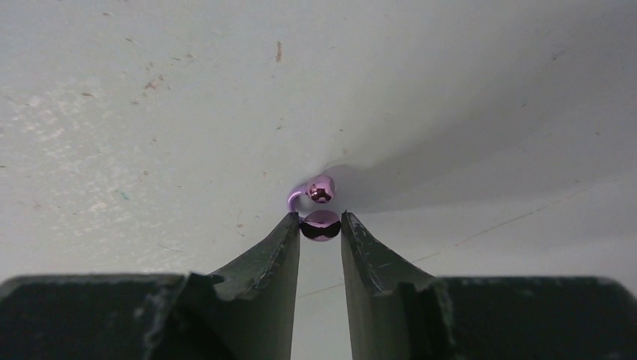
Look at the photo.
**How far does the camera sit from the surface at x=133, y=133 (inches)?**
6 in

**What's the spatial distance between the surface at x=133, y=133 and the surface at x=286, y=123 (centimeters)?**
7 cm

